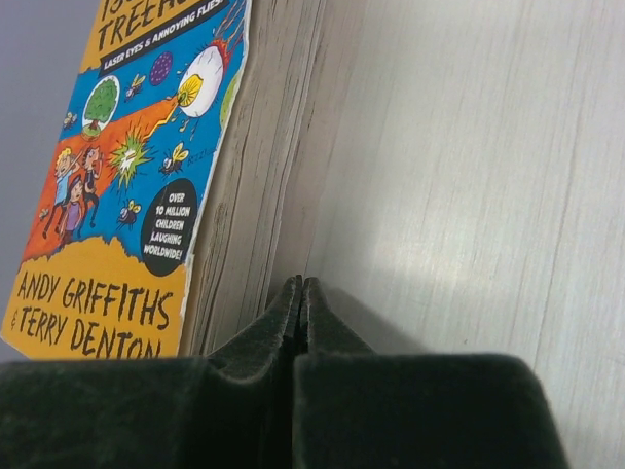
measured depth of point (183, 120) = 0.137 m.
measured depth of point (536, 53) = 0.136 m.
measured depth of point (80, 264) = 0.156 m.
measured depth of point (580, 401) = 0.109 m.
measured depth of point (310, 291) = 0.126 m.
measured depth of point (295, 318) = 0.104 m.
